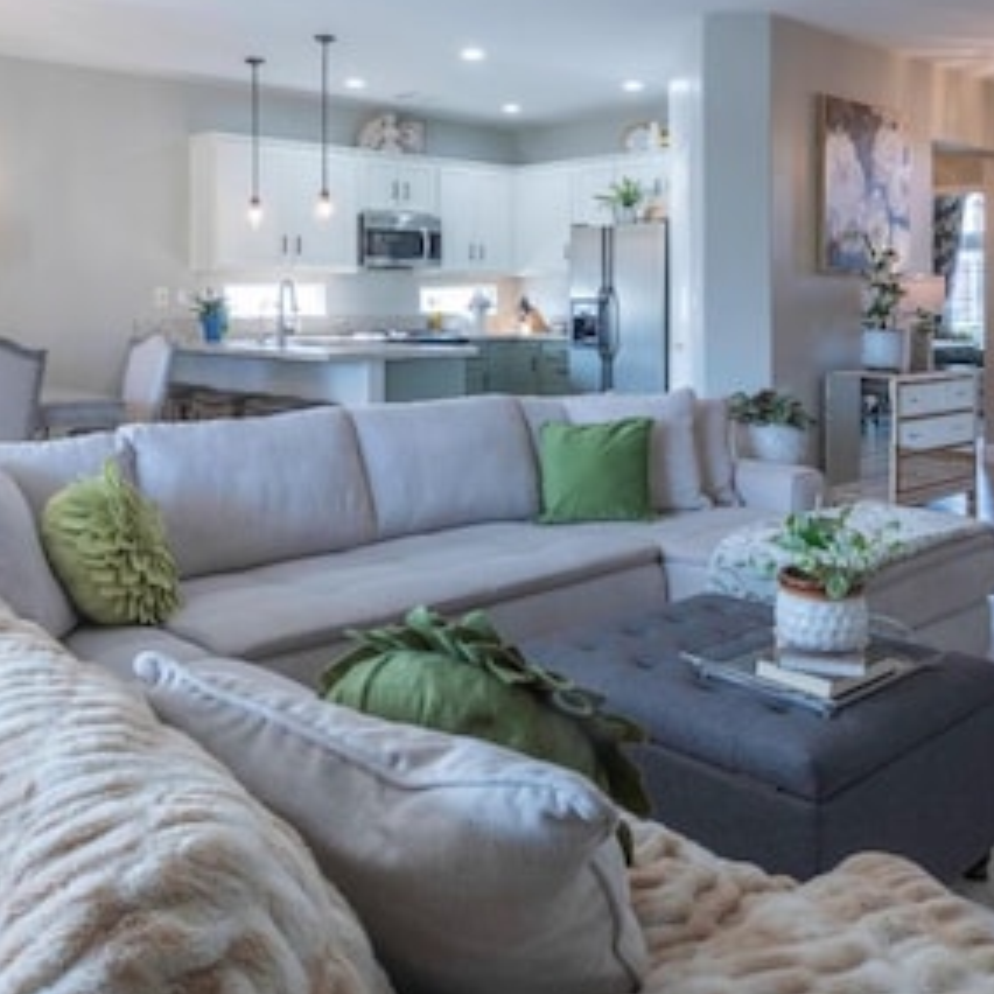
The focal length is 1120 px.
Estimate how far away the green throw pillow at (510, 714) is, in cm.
131.2
